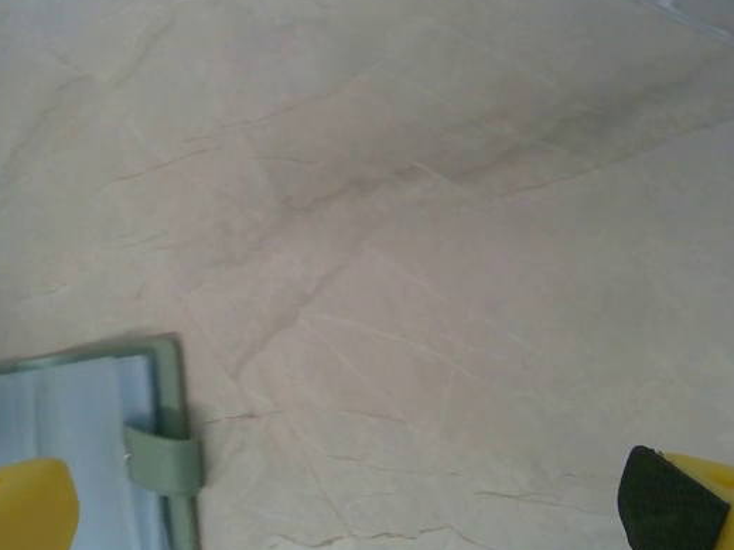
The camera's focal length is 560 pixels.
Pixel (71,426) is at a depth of 0.24 m.
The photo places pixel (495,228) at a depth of 0.18 m.
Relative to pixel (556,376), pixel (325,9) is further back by 0.04 m.
